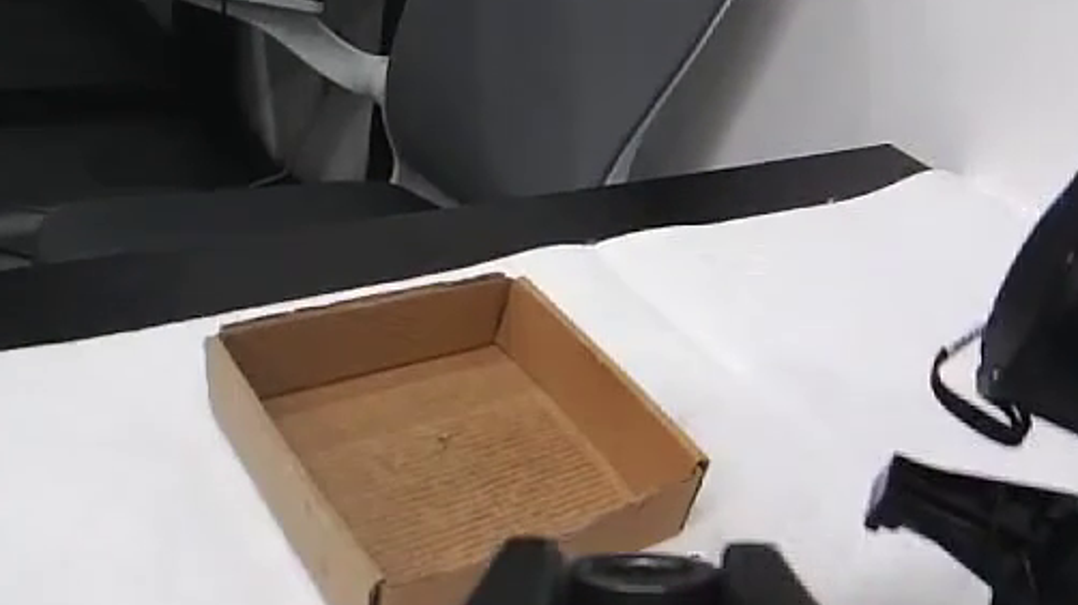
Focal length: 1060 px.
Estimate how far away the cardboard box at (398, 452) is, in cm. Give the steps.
Physical size ≈ 15.3 cm
Edge pixels: (272, 506), (612, 362)
Size in pixels = √((612 − 272)² + (506 − 362)²) = 369 px
Distance = focal length × physical size ÷ size in pixels = 1060 × 15.3 ÷ 369 = 44.0 cm
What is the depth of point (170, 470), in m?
0.421
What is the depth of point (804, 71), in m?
0.976
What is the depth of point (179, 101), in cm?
208.3
